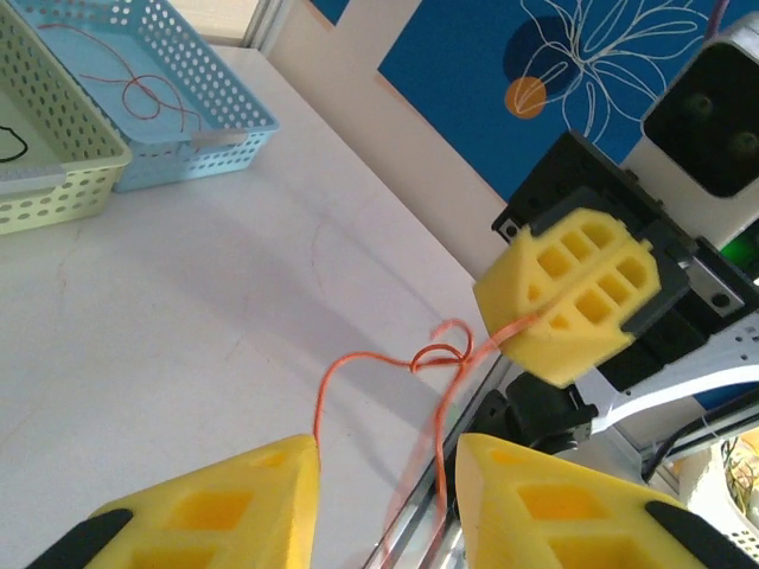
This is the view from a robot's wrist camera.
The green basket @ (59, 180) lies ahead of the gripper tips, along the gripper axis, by 0.290 metres.
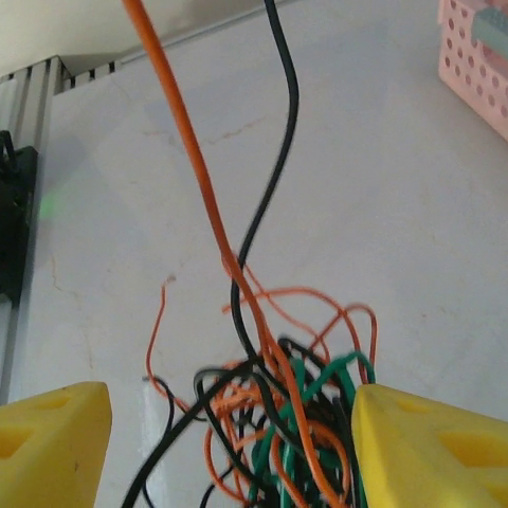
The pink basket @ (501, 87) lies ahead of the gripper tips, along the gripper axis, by 0.227 metres.
